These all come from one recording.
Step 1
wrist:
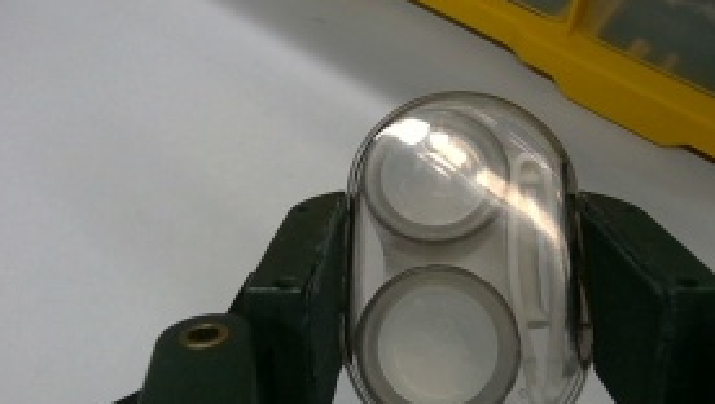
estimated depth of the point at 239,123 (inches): 10
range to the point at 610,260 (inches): 3
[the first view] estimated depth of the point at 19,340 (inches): 8
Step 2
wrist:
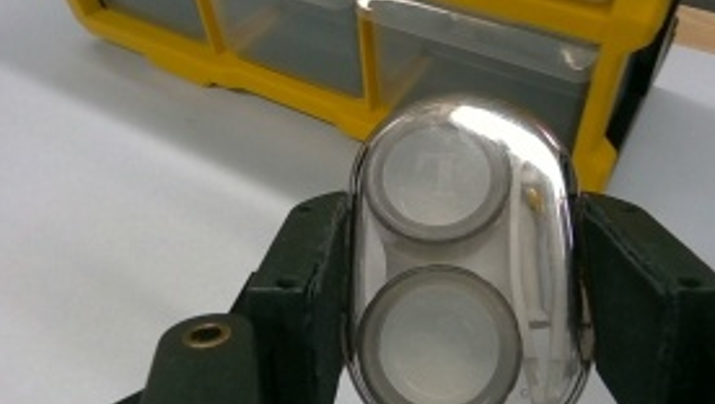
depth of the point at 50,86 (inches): 16
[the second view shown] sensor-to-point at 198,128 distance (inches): 15
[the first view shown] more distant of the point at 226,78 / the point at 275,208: point at 226,78
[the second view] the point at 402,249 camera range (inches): 3
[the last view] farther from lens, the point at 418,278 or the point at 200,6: point at 200,6
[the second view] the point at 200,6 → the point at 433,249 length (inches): 12
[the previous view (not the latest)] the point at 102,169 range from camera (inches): 10
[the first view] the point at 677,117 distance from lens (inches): 8
